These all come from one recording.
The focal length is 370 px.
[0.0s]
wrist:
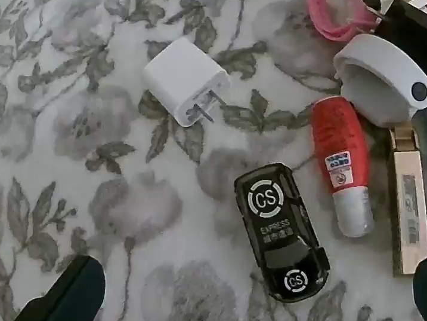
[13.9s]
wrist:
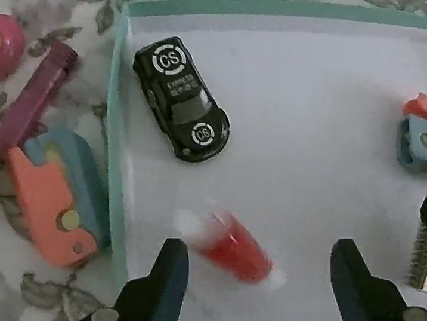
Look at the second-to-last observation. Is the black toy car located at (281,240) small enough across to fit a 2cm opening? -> Nope
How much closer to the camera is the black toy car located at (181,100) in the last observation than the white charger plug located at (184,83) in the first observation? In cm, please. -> 3.0cm
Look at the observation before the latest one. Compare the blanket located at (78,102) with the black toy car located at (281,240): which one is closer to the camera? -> The black toy car
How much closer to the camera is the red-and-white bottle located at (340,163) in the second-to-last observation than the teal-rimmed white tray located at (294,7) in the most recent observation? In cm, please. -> 3.5cm
